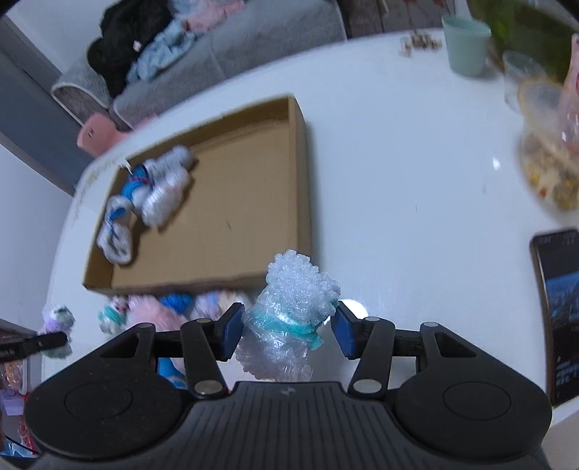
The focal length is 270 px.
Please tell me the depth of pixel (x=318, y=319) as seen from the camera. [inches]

4.9 inches

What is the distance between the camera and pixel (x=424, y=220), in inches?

8.7 inches

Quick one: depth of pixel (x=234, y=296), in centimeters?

22.6 centimeters

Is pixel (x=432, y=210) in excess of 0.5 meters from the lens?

nope

